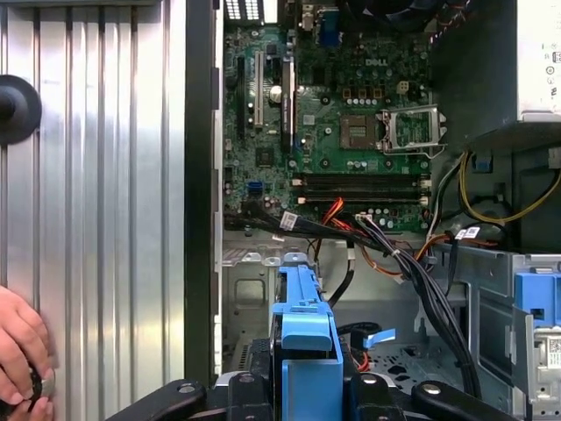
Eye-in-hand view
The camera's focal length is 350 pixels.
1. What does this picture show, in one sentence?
It shows the inside of an opened desktop computer, with a blue and black gripper reaching in over its cables and motherboard.
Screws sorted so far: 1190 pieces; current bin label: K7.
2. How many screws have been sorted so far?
So far, 1190 pieces have been sorted.
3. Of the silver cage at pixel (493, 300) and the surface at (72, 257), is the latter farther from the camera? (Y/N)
Y
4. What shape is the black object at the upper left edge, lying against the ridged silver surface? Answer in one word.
Round
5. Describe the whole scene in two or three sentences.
An open desktop computer case is seen from above, with a green Dell motherboard, bundles of cables and a metal box at the upper right. A gripper with blue parts reaches in from the bottom of the view. On the left is a ridged silver metal surface, with part of a person's hand at the edge.
